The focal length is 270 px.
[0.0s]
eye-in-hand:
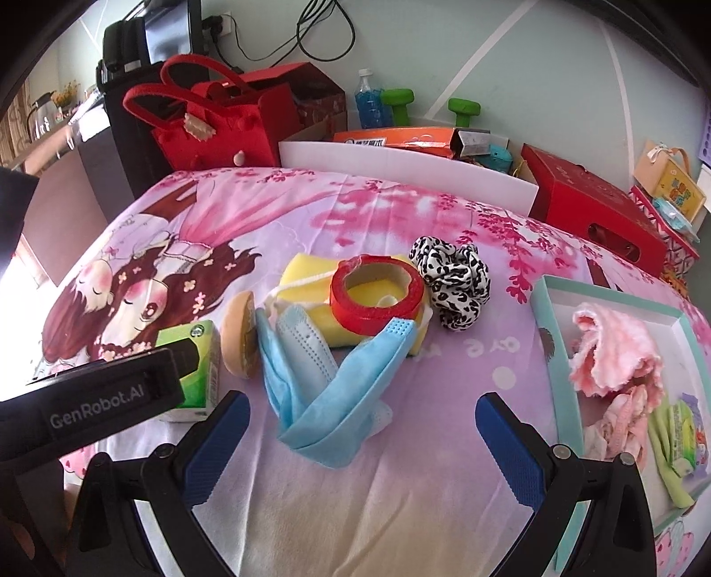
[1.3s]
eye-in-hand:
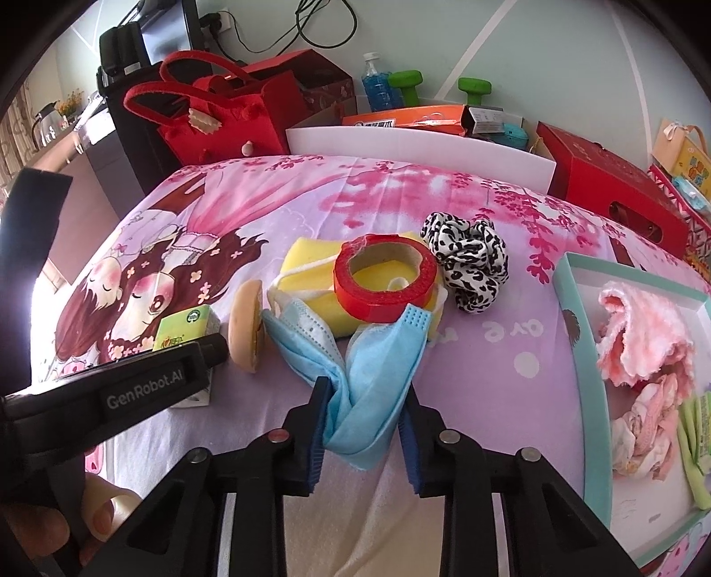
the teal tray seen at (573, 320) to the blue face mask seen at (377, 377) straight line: 14.9 cm
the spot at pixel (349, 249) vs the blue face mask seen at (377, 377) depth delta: 4.3 cm
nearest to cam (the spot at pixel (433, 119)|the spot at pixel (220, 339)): the spot at pixel (220, 339)
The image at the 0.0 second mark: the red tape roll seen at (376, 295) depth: 16.6 cm
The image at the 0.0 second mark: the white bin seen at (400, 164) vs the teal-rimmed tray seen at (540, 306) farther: the white bin
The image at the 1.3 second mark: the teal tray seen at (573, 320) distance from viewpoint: 14.7 cm
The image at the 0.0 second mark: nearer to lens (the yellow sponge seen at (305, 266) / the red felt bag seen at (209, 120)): the yellow sponge
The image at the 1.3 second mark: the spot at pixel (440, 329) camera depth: 16.8 cm
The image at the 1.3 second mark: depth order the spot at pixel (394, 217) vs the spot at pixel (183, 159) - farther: the spot at pixel (183, 159)
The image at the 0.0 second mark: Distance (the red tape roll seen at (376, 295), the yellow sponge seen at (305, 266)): 5.5 cm
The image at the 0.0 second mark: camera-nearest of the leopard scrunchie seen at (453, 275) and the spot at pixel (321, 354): the spot at pixel (321, 354)
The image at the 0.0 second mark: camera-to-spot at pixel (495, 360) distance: 17.6 cm
